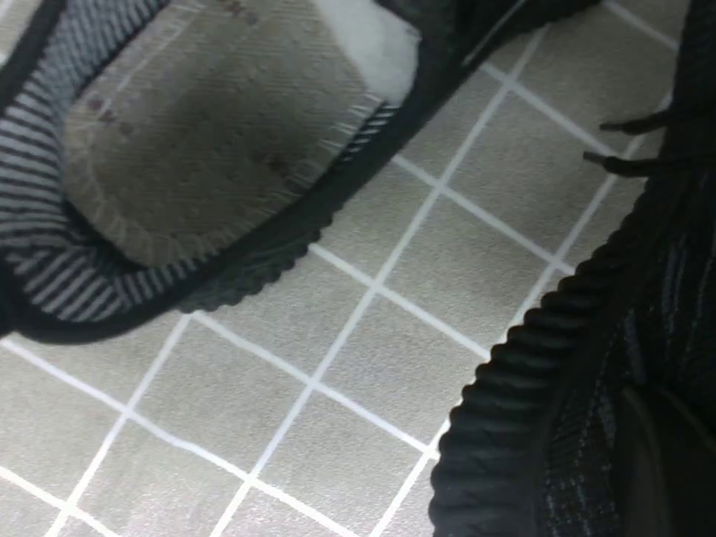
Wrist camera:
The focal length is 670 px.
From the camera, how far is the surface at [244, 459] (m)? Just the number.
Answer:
0.239
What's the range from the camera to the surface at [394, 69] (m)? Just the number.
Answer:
0.216
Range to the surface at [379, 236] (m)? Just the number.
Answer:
0.230
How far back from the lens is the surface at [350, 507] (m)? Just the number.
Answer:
0.241
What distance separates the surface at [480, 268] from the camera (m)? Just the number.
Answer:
0.231
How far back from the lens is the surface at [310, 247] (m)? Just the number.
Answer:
0.230
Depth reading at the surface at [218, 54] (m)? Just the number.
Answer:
0.214
